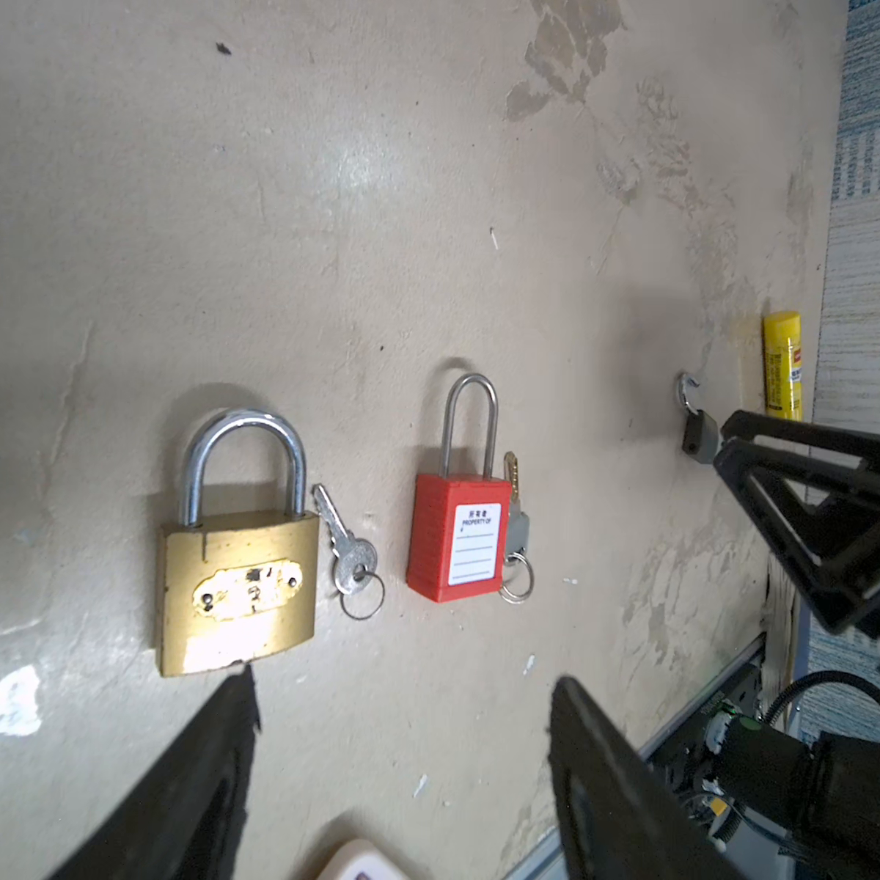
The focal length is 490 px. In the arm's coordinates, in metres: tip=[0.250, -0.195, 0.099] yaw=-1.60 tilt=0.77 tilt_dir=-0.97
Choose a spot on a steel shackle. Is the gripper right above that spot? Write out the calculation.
Steel shackle: at (228, 419)
Spot straight below the gripper: (256, 598)
Offset right in the picture ≈ -0.006 m
Offset up in the picture ≈ 0.051 m
Picture right, in the arm's axes = (cos(yaw), sin(yaw)) = (cos(-1.60), sin(-1.60)) = (-0.029, -1.000)
Picture up, in the arm's axes = (-sin(yaw), cos(yaw)) = (1.000, -0.029)
Move = offset right × picture right + offset up × picture up = -0.006 × (-0.029, -1.000) + 0.051 × (1.000, -0.029) = (0.051, 0.005) m
Target = tip + move = (0.250, -0.195) + (0.051, 0.005) = (0.301, -0.190) m
Distance to move = √(0.051² + 0.005²) = 0.051 m
Lined up (within 0.02 m)? 0.051 ≥ 0.02, so no
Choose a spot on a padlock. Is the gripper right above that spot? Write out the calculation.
Padlock: at (237, 570)
Spot straight below the gripper: (256, 598)
Offset right in the picture ≈ -0.006 m
Offset up in the picture ≈ 0.010 m
Picture right, in the arm's axes = (cos(yaw), sin(yaw)) = (cos(-1.60), sin(-1.60)) = (-0.029, -1.000)
Picture up, in the arm's axes = (-sin(yaw), cos(yaw)) = (1.000, -0.029)
Move = offset right × picture right + offset up × picture up = -0.006 × (-0.029, -1.000) + 0.010 × (1.000, -0.029) = (0.010, 0.006) m
Target = tip + move = (0.250, -0.195) + (0.010, 0.006) = (0.260, -0.189) m
Distance to move = √(0.010² + 0.006²) = 0.012 m
Lined up (within 0.02 m)? 0.012 < 0.02, so yes
